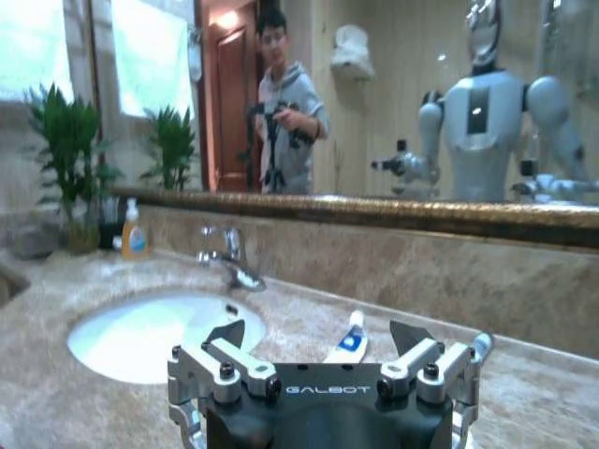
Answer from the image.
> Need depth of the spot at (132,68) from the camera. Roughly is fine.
Looks like 1.42 m.
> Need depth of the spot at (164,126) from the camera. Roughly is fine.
Looks like 1.33 m.
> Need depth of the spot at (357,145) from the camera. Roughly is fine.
Looks like 2.76 m.
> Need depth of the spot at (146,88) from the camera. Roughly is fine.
Looks like 1.47 m.
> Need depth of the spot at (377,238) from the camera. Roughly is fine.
Looks like 0.65 m.
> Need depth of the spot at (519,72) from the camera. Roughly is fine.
Looks like 2.12 m.
